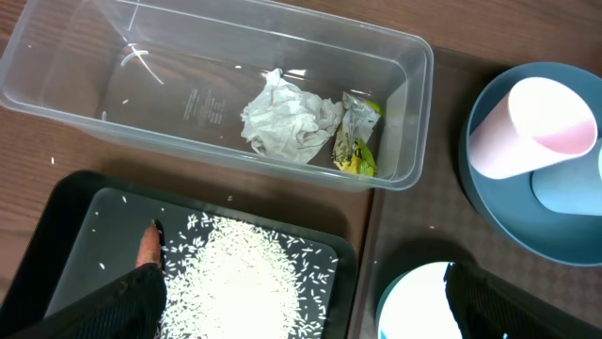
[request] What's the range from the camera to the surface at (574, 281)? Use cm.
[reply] 32
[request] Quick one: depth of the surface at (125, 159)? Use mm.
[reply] 308
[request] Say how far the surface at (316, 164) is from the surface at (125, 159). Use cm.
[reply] 19
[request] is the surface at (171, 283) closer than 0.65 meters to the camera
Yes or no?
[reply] Yes.
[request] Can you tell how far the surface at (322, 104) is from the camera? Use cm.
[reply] 29
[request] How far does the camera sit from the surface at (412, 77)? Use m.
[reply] 0.27
